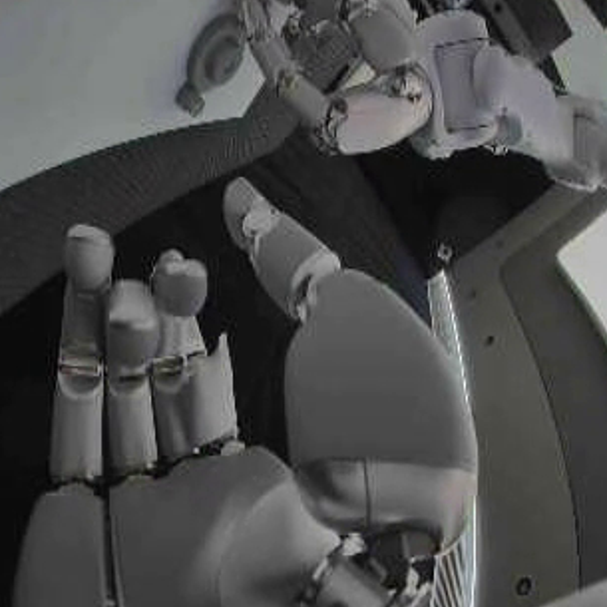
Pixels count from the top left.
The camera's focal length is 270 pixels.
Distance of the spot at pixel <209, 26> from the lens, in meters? The depth is 0.15 meters.
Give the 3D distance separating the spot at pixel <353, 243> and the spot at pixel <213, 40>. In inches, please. Looks like 66 inches.
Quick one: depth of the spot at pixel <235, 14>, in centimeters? Roughly 16 centimeters from the viewpoint.
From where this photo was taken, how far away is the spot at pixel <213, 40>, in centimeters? I'd say 15 centimeters.
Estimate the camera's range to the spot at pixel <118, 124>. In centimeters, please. Close to 15 centimeters.
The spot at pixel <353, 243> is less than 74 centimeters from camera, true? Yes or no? no
